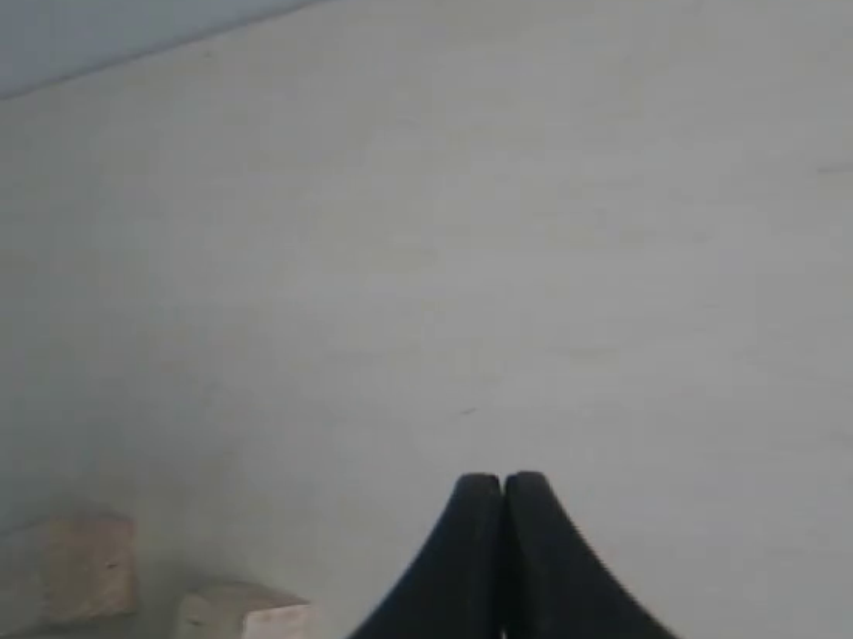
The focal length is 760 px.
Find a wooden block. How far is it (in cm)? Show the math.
Position in the image: (67, 568)
Edge pixels: (59, 519), (71, 625)
Size in pixels = √((71 - 59)² + (625 - 519)²) = 107 px
Physical size ≈ 5.0 cm
Depth = focal length × physical size / size in pixels = 760 × 5.0 / 107 = 35.5 cm
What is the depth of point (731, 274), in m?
0.284
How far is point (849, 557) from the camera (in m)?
0.244
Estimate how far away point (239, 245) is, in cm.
41.9
